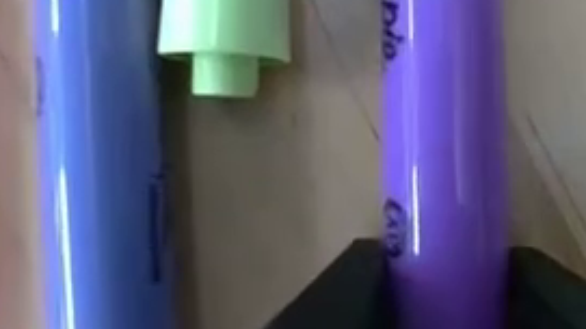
Let me know the depth of the blue marker @ (x=100, y=107). Tell me briefly.
From the viewpoint of this photo, the blue marker @ (x=100, y=107) is 9.6cm away.

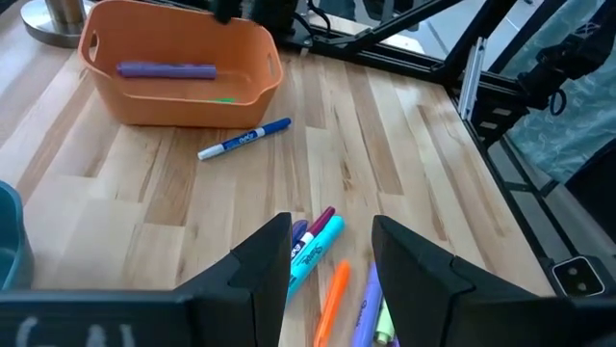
Let me know the depth of the markers @ (x=322, y=245). Tell me briefly.
From the viewpoint of this photo, the markers @ (x=322, y=245) is 31.7cm away.

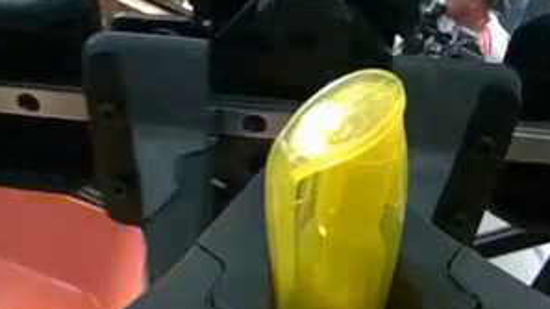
Let me know the depth of the spot at pixel (x=547, y=158). Tell me briefly.
From the viewpoint of this photo, the spot at pixel (x=547, y=158) is 16.0cm away.

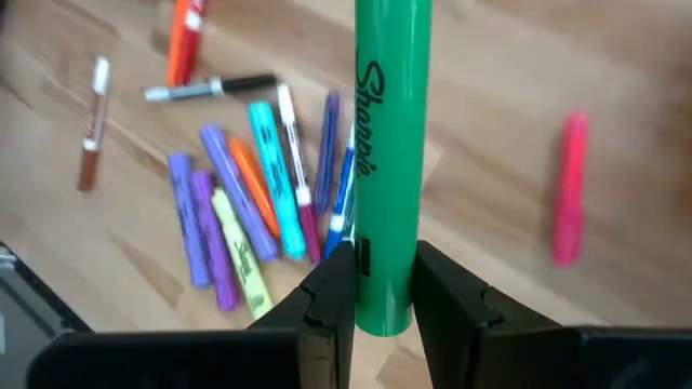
Let me know the depth of the green marker @ (x=386, y=162). Tell me briefly.
From the viewpoint of this photo, the green marker @ (x=386, y=162) is 8.2cm away.

